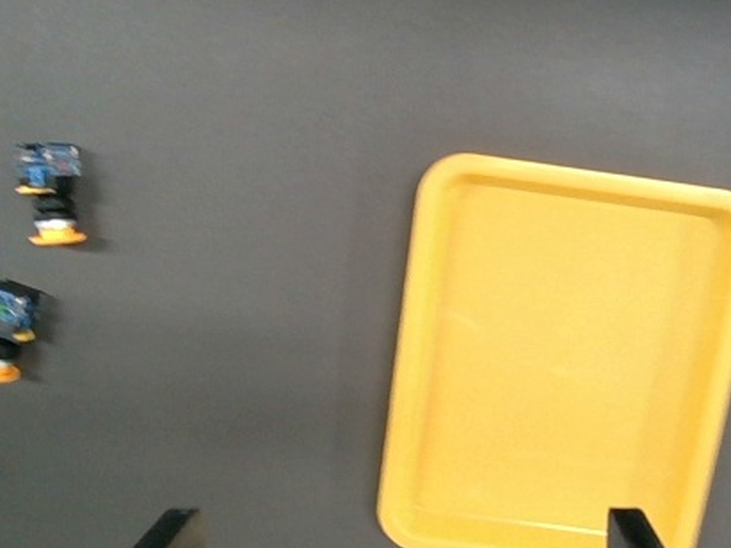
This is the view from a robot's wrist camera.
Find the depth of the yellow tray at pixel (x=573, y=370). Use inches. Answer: about 22.0 inches
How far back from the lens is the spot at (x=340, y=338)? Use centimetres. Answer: about 58.2 centimetres
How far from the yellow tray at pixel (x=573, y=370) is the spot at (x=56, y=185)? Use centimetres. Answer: about 44.0 centimetres
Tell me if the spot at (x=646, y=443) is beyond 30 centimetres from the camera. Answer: yes
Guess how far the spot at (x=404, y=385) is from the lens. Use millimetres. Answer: about 558 millimetres
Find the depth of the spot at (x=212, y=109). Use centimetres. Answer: about 56.4 centimetres
